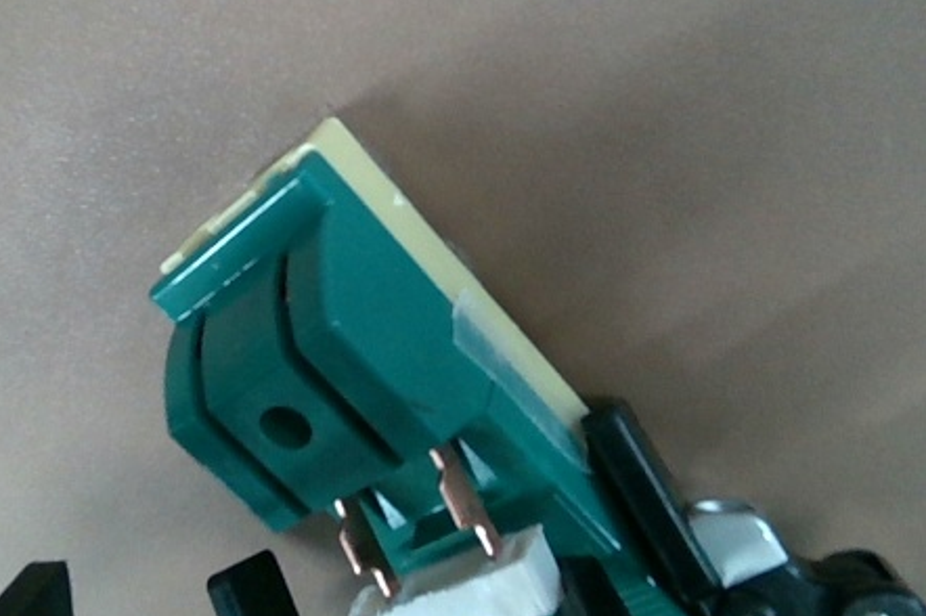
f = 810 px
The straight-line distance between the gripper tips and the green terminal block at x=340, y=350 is 6.4 cm.
